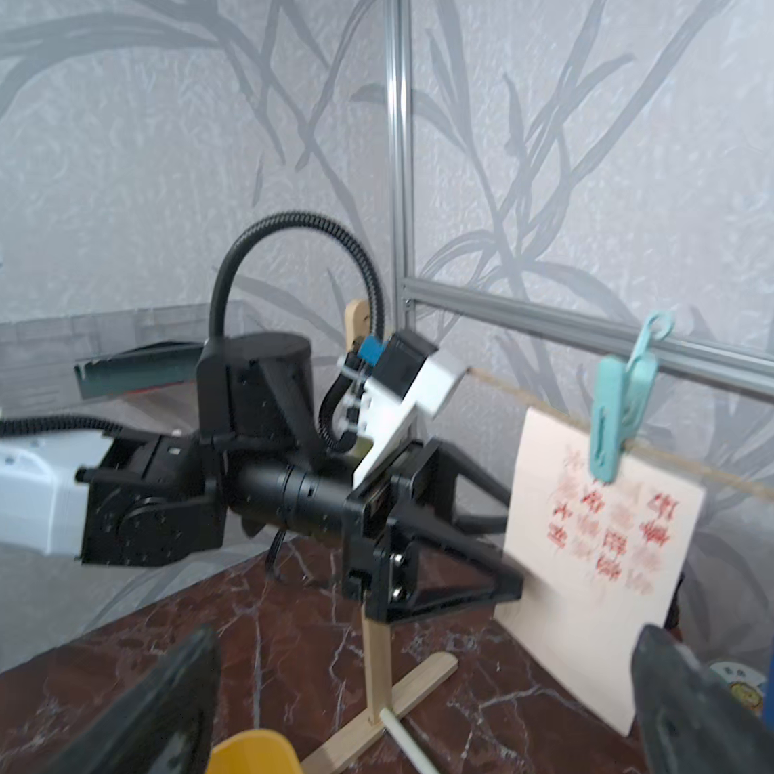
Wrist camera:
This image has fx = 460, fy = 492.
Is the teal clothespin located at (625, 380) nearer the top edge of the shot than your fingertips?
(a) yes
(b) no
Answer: (a)
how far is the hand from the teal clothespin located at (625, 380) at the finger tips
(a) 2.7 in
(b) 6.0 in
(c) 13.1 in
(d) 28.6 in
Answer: (b)
